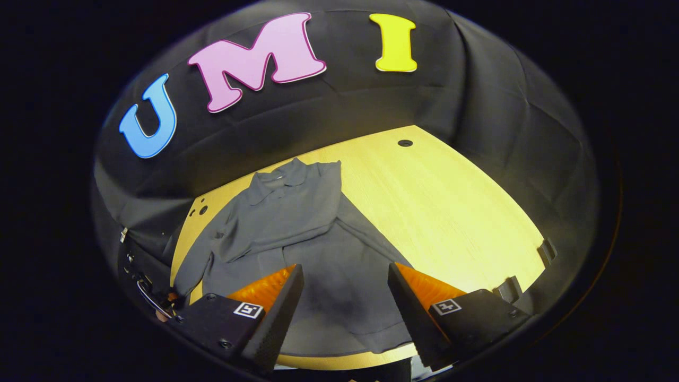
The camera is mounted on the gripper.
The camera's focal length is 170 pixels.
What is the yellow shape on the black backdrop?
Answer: It is a letter I.
Are the camera and the point at (x=205, y=207) separated by more than 89 cm?
Answer: no
Would the dark grey collared garment at (x=297, y=212) be farther from the viewpoint than the point at (x=231, y=298)?
Answer: yes
For this image, determine the depth of the yellow wooden table at (x=451, y=201). [cm] Just the number.
Answer: 33.0
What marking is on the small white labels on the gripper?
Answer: Black square-shaped symbols
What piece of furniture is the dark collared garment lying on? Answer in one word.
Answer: Table
Has the tabletop at (x=405, y=142) got more than 100 cm of space between it and the camera?
Answer: no
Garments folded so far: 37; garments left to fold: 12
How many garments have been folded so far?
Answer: 37 garments
